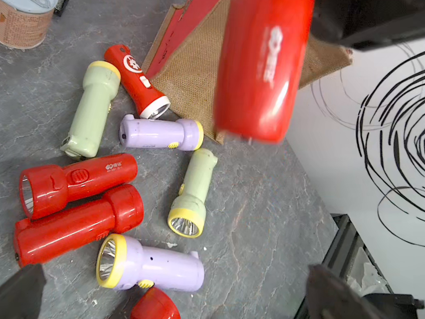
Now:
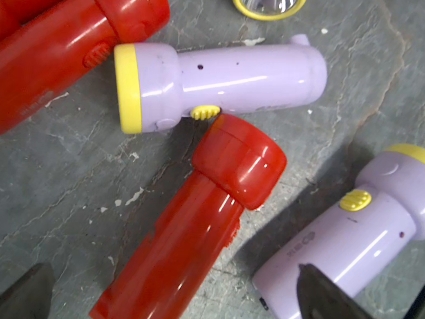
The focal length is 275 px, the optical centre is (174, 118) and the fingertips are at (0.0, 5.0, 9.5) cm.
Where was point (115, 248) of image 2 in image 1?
out of view
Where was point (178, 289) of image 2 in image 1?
out of view
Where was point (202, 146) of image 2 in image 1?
[140, 304]
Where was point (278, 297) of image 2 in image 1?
out of view
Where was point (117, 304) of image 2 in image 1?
out of view
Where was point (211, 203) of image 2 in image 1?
out of view
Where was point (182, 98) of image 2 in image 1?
[140, 273]
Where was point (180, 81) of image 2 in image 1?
[142, 263]
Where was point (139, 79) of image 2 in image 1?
[125, 258]
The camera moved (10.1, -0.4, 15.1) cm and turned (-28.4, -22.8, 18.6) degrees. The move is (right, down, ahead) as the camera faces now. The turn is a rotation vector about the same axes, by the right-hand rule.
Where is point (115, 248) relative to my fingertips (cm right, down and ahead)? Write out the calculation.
In image 1: out of view, so can't triangulate
Depth ≈ 16.2 cm
Right of the camera ≈ -3.5 cm
Down from the camera ≈ 7.2 cm
Offset = (right, down, depth) − fingertips = (-3.5, 7.2, 16.2) − (0.0, 5.0, 9.5) = (-3.5, 2.2, 6.7) cm
Between the fingers? no
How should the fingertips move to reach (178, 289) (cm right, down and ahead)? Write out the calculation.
In image 1: out of view, so can't triangulate
Depth ≈ 13.0 cm
Right of the camera ≈ 0.2 cm
Down from the camera ≈ 7.6 cm
Offset = (right, down, depth) − fingertips = (0.2, 7.6, 13.0) − (0.0, 5.0, 9.5) = (0.2, 2.6, 3.5) cm
Between the fingers? no
